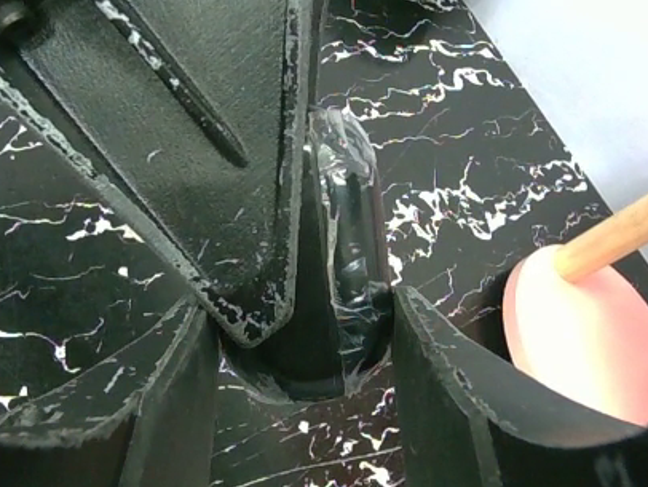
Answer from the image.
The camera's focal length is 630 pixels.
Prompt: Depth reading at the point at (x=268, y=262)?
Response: The z-distance from the camera to the point at (x=268, y=262) is 119 millimetres.

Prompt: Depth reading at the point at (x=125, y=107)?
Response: The z-distance from the camera to the point at (x=125, y=107) is 110 millimetres.

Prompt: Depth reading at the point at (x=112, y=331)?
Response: The z-distance from the camera to the point at (x=112, y=331) is 335 millimetres.

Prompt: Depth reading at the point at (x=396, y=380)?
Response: The z-distance from the camera to the point at (x=396, y=380) is 89 millimetres.

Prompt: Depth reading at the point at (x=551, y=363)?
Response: The z-distance from the camera to the point at (x=551, y=363) is 453 millimetres.

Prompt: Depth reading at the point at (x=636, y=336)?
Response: The z-distance from the camera to the point at (x=636, y=336) is 517 millimetres.

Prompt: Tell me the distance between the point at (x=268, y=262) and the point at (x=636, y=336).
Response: The distance from the point at (x=268, y=262) to the point at (x=636, y=336) is 484 millimetres.

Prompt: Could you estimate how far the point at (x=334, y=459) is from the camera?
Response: The z-distance from the camera to the point at (x=334, y=459) is 364 millimetres.

